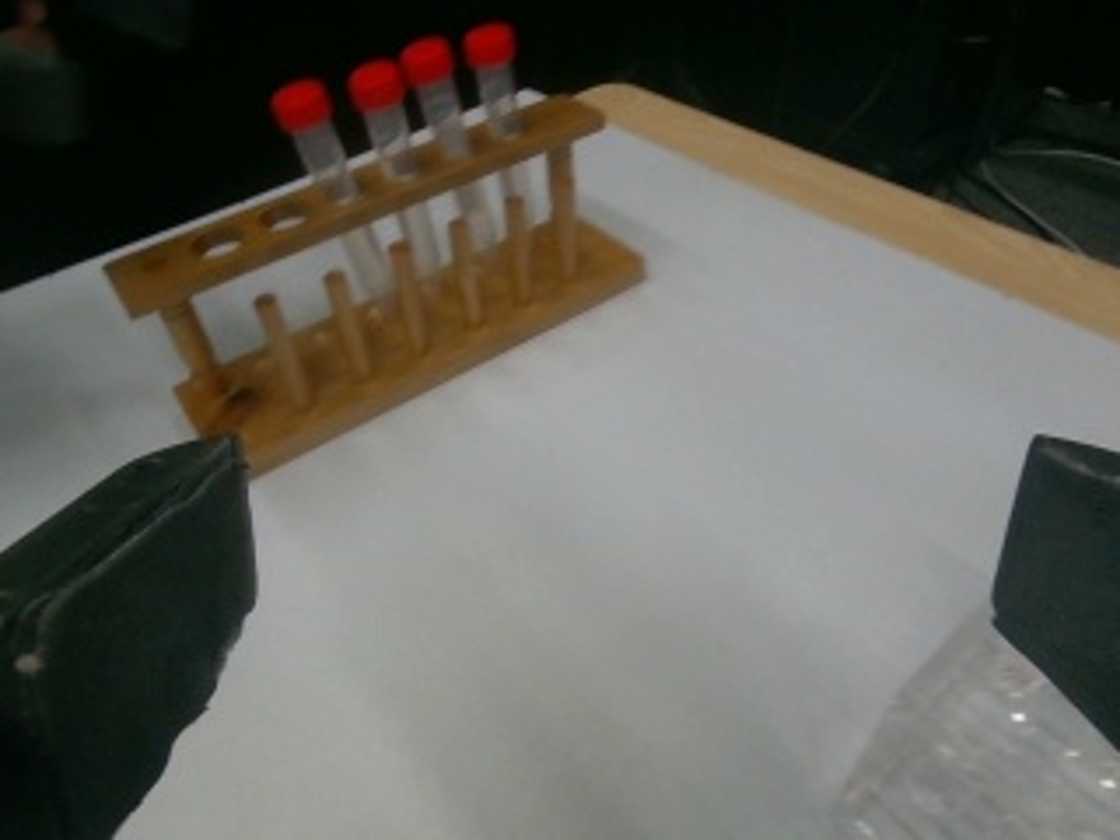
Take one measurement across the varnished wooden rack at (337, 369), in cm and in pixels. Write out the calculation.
True size ~ 19.9 cm
Opposite edges: (187, 366), (576, 206)
Apparent size = sqrt((576 - 187)**2 + (366 - 206)**2) = 421 px
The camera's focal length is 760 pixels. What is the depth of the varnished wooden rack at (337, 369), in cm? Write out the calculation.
Depth = focal length * true size / apparent size = 760 * 19.9 / 421 = 35.9 cm
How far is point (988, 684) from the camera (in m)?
0.180
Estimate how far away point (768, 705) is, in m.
0.250
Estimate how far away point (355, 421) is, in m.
0.351
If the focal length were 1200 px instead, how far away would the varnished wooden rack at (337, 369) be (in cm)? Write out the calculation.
Depth = focal length * true size / apparent size = 1200 * 19.9 / 421 = 56.7 cm
